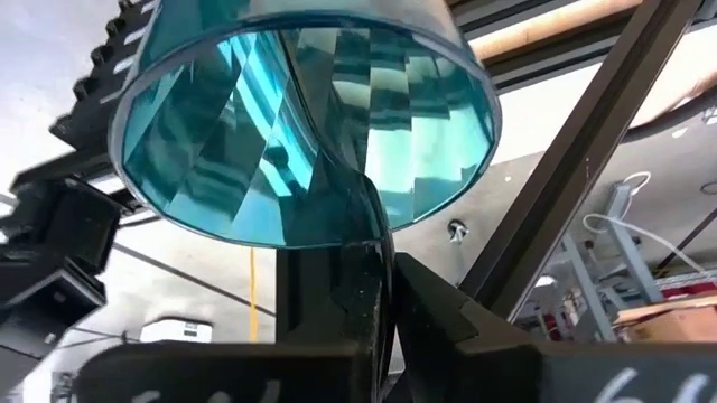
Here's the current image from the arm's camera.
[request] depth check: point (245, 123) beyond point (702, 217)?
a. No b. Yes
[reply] a
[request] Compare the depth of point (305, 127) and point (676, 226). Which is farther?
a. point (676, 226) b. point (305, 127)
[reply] a
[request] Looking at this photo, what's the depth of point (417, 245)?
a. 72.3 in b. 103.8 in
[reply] b
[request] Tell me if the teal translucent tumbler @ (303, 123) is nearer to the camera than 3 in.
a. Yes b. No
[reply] b
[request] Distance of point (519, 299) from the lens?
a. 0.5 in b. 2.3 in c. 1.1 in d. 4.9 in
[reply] d
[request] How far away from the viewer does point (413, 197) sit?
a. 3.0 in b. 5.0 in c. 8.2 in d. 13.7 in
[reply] b
